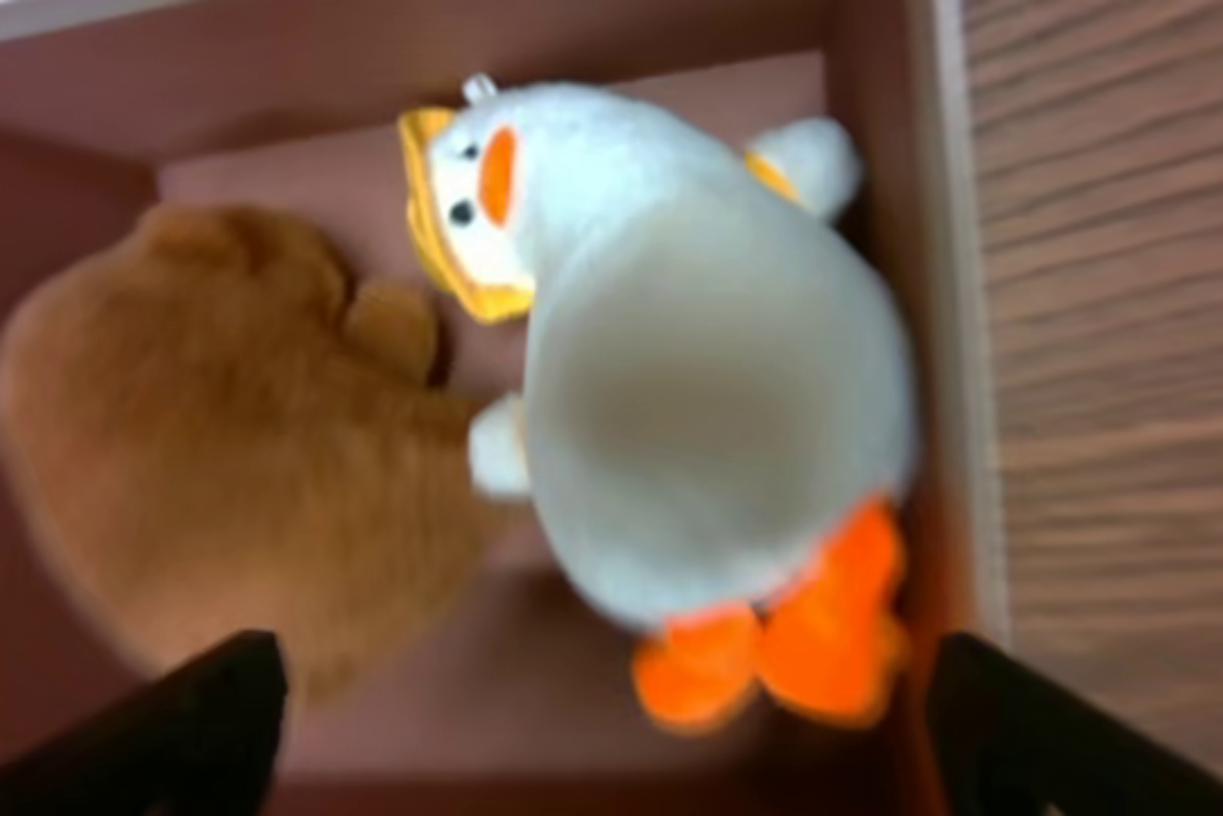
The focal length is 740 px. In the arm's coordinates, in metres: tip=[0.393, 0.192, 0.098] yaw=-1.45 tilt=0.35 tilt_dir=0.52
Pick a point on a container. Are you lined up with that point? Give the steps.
Container: pixel (80, 109)
Spot straight below the gripper: (623, 576)
Gap right in the image ≈ -0.118 m
Gap up in the image ≈ 0.090 m
Image right, in the arm's axes = (cos(yaw), sin(yaw)) = (cos(-1.45), sin(-1.45)) = (0.121, -0.993)
Image up, in the arm's axes = (-sin(yaw), cos(yaw)) = (0.993, 0.121)
Move = gap right × image right + gap up × image up = -0.118 × (0.121, -0.993) + 0.090 × (0.993, 0.121) = (0.075, 0.128) m
Target = tip + move = (0.393, 0.192) + (0.075, 0.128) = (0.468, 0.320) m
Distance to move = √(0.075² + 0.128²) = 0.148 m
Lined up (within 0.02 m)? 0.148 ≥ 0.02, so no
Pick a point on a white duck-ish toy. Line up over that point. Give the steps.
White duck-ish toy: pixel (703, 440)
Spot straight below the gripper: (623, 576)
Gap right in the image ≈ 0.014 m
Gap up in the image ≈ 0.025 m
Image right, in the arm's axes = (cos(yaw), sin(yaw)) = (cos(-1.45), sin(-1.45)) = (0.121, -0.993)
Image up, in the arm's axes = (-sin(yaw), cos(yaw)) = (0.993, 0.121)
Move = gap right × image right + gap up × image up = 0.014 × (0.121, -0.993) + 0.025 × (0.993, 0.121) = (0.027, -0.011) m
Target = tip + move = (0.393, 0.192) + (0.027, -0.011) = (0.420, 0.181) m
Distance to move = √(0.027² + (-0.011)²) = 0.029 m
Lined up before the move (within 0.02 m)? 0.029 ≥ 0.02, so no
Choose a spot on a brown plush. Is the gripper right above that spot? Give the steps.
Brown plush: pixel (229, 440)
Spot straight below the gripper: (623, 576)
Gap right in the image ≈ -0.069 m
Gap up in the image ≈ 0.024 m
Image right, in the arm's axes = (cos(yaw), sin(yaw)) = (cos(-1.45), sin(-1.45)) = (0.121, -0.993)
Image up, in the arm's axes = (-sin(yaw), cos(yaw)) = (0.993, 0.121)
Move = gap right × image right + gap up × image up = -0.069 × (0.121, -0.993) + 0.024 × (0.993, 0.121) = (0.015, 0.071) m
Target = tip + move = (0.393, 0.192) + (0.015, 0.071) = (0.408, 0.263) m
Distance to move = √(0.015² + 0.071²) = 0.073 m
Lined up (within 0.02 m)? 0.073 ≥ 0.02, so no
